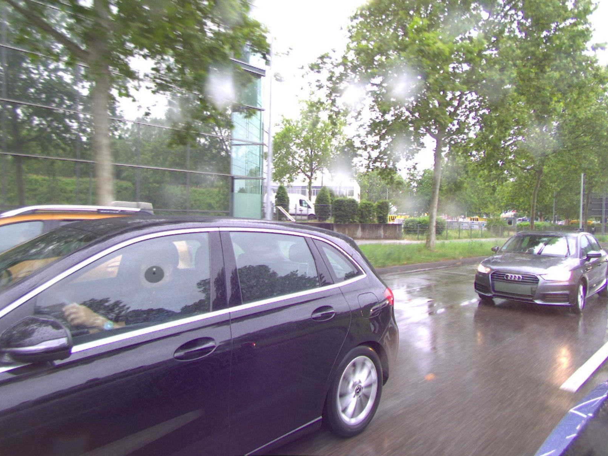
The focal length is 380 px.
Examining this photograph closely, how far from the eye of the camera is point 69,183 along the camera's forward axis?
15226 mm

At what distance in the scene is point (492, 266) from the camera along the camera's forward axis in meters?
7.48

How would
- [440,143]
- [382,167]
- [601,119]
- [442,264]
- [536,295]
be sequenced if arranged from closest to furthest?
[536,295] → [442,264] → [440,143] → [382,167] → [601,119]

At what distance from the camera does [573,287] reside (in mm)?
6732

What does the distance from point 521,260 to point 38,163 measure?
1663 centimetres

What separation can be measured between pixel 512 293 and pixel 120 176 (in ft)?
51.8

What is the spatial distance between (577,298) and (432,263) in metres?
7.44

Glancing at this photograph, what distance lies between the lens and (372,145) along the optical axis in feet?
62.9

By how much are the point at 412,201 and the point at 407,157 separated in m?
31.0

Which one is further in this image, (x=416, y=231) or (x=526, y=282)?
(x=416, y=231)

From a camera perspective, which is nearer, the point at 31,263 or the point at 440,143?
the point at 31,263

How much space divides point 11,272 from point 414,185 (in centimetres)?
5170

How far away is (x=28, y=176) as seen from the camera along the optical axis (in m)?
14.3

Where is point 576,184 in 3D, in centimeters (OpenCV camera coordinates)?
(2637, -411, 3852)

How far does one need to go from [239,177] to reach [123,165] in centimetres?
717

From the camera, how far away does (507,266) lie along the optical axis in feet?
23.2

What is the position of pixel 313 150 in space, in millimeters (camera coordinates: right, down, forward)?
(975, -8167, 41118)

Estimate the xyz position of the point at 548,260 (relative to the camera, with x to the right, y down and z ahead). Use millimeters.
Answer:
(4248, 534, 6898)

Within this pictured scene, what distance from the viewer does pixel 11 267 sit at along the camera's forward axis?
2.44m

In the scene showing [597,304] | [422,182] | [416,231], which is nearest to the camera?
[597,304]

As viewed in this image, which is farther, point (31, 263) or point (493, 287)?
point (493, 287)

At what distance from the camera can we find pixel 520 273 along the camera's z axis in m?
6.93

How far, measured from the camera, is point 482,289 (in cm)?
764
